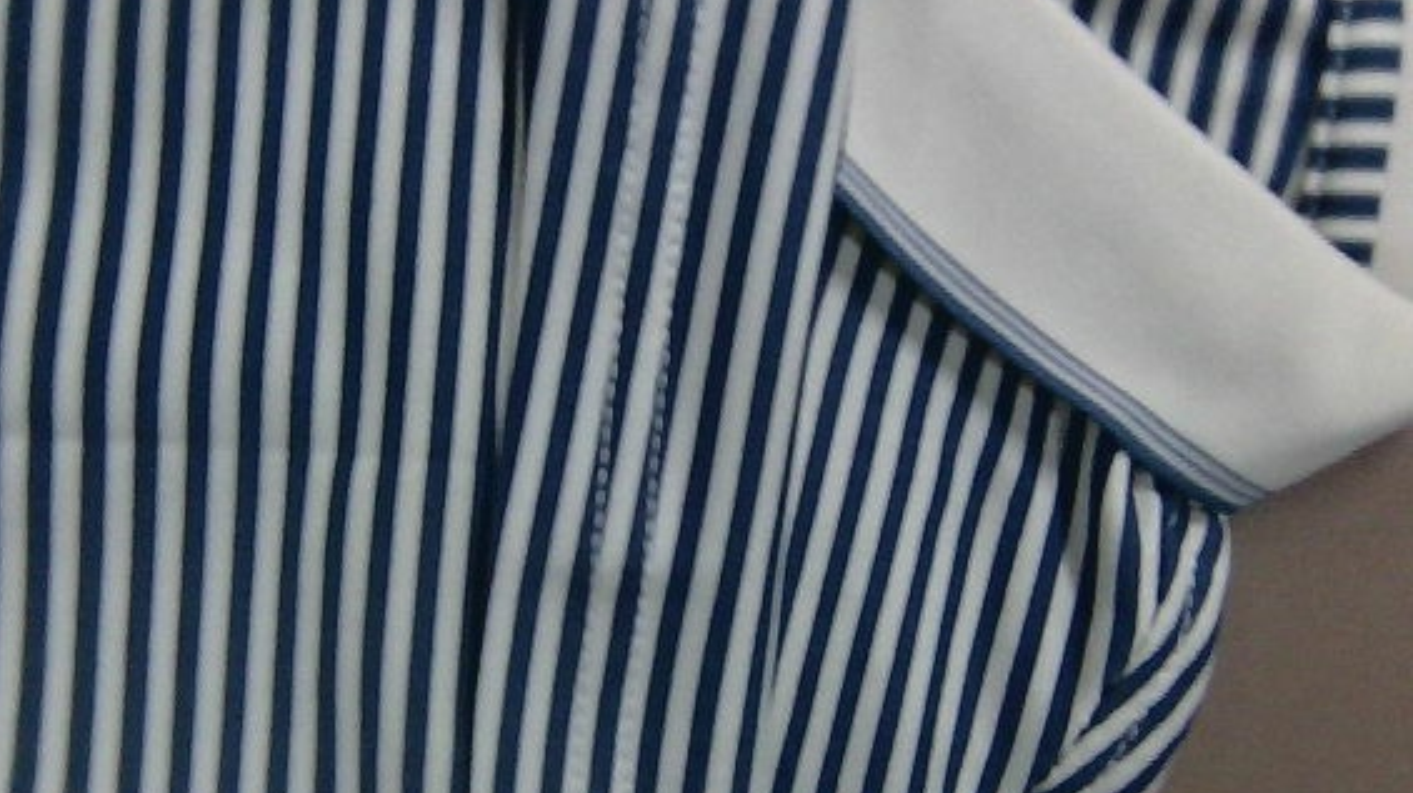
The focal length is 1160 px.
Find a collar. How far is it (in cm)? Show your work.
Position in the image: (1016, 166)
Opposite edges: (974, 326), (1175, 113)
Size in pixels = √((1175 − 974)² + (326 − 113)²) = 293 px
Physical size ≈ 4.0 cm
Distance = focal length × physical size ÷ size in pixels = 1160 × 4.0 ÷ 293 = 15.8 cm
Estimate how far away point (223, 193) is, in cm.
15.0
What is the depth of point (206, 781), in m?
0.151
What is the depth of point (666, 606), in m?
0.152
